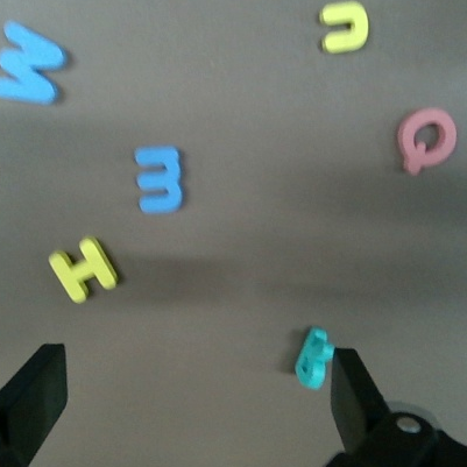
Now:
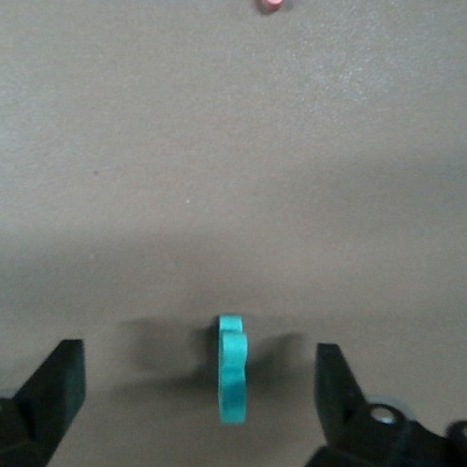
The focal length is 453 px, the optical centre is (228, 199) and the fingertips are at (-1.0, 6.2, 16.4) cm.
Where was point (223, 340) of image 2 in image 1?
[308, 341]
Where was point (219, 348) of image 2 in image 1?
[304, 344]
